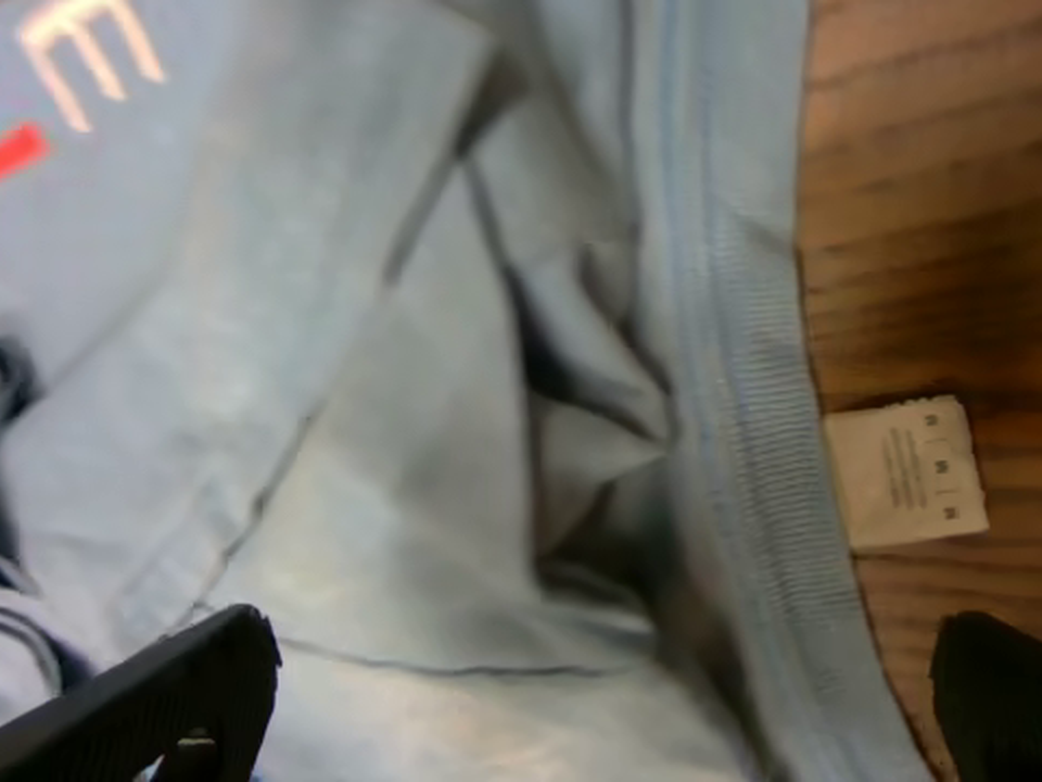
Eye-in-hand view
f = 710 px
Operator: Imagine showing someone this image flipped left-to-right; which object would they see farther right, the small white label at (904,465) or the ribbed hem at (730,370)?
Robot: the ribbed hem
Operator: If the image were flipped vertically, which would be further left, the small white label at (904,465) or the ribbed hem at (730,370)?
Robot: the ribbed hem
